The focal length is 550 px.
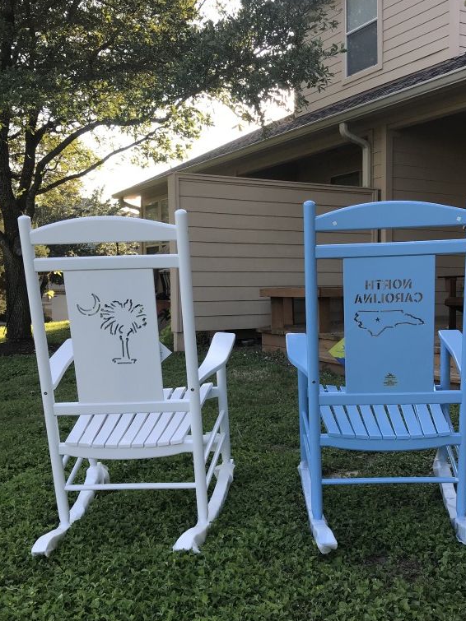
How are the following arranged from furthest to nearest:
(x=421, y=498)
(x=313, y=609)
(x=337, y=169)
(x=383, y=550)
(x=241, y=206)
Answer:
(x=337, y=169) → (x=241, y=206) → (x=421, y=498) → (x=383, y=550) → (x=313, y=609)

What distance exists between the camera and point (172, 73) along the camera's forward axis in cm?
635

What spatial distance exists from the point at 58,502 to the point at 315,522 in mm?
979

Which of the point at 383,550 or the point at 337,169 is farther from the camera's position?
the point at 337,169

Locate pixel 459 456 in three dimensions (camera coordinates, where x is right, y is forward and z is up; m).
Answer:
(0.81, 1.92, -0.52)

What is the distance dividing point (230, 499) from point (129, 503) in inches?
18.1

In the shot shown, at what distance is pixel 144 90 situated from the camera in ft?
21.7

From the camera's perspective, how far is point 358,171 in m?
8.07

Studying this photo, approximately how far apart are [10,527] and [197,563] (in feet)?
2.83

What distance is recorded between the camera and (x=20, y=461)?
10.1ft

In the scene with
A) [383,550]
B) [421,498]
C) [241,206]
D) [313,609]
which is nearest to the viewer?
[313,609]

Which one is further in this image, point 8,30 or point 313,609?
point 8,30

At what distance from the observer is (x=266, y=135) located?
7422mm

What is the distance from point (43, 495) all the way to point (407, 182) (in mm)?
5869

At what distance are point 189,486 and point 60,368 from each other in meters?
0.68

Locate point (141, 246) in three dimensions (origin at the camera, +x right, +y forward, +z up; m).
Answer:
(-1.96, 11.80, 1.38)

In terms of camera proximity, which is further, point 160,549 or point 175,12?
point 175,12

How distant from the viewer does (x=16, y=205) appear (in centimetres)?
810

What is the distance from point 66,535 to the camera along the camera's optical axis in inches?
85.4

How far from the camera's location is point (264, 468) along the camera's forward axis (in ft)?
9.19

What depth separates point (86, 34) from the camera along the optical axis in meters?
7.37

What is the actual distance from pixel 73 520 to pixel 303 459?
1.05m

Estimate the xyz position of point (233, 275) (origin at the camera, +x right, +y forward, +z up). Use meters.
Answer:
(0.01, 6.40, 0.41)
